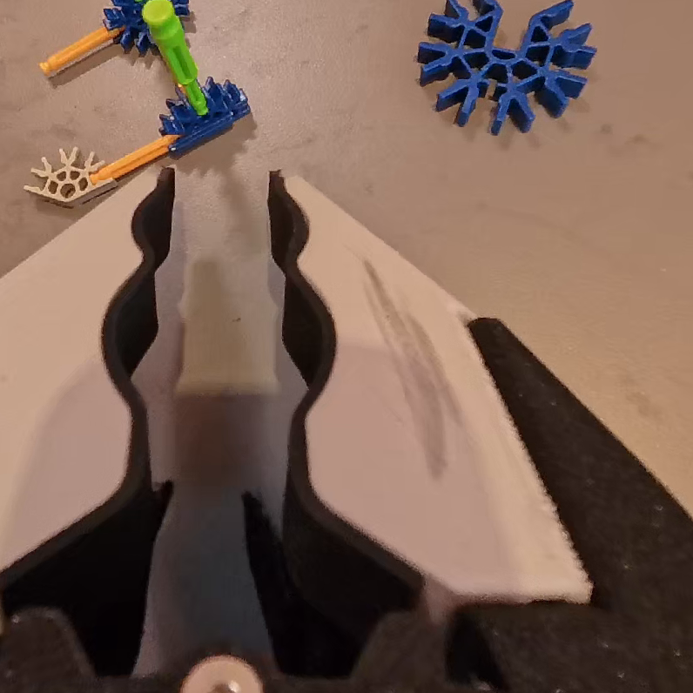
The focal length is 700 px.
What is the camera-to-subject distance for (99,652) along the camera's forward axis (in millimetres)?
146

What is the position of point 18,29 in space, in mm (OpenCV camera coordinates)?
(-92, -89, 173)

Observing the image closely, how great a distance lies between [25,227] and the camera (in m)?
0.163

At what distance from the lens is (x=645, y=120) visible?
164mm

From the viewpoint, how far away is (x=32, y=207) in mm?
164

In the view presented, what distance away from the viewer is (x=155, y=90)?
0.169 meters

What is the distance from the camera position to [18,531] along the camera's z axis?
6.6cm

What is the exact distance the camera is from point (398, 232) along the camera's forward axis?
0.161 m

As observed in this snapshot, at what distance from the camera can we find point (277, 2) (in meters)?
0.172

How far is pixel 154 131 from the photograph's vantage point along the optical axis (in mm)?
167
